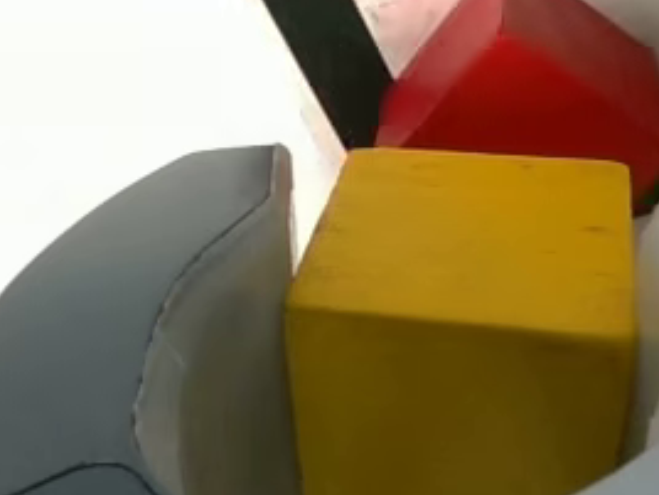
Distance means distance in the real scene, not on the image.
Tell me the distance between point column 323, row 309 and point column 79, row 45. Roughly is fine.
About 0.14 m
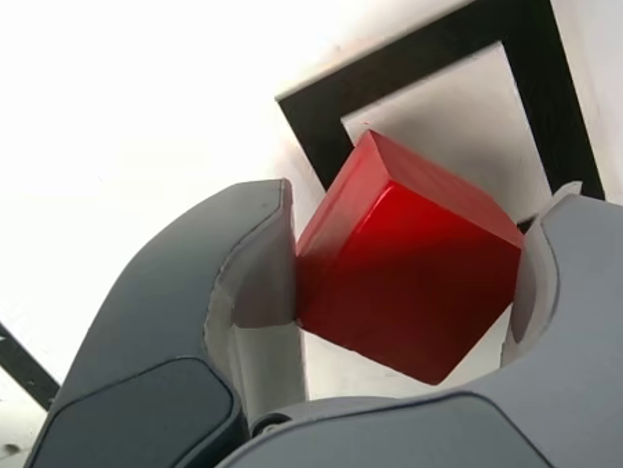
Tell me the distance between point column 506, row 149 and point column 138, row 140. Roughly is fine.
About 0.14 m
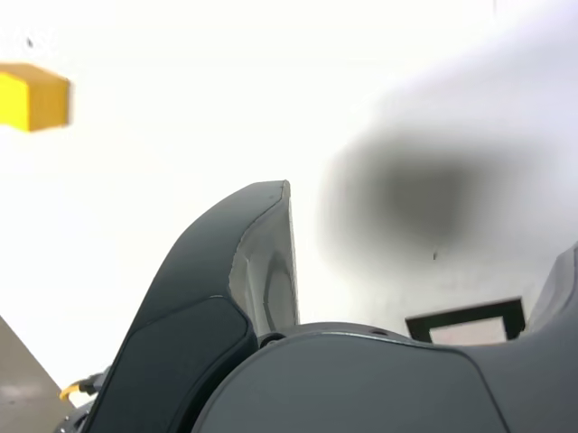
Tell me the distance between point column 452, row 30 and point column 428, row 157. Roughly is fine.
About 0.08 m
